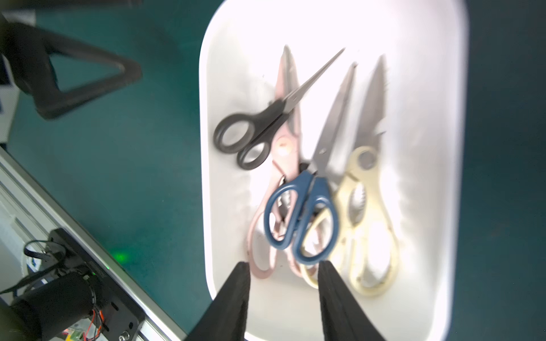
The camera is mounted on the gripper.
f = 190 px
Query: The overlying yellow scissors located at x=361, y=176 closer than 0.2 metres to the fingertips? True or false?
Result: true
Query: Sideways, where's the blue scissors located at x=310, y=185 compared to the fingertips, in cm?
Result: right 3.2 centimetres
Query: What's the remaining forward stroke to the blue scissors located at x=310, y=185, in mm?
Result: 88 millimetres
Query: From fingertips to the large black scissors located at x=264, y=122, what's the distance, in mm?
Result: 118 millimetres
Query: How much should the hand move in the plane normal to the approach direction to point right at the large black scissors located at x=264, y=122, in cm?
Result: left 1.0 centimetres, up 4.6 centimetres
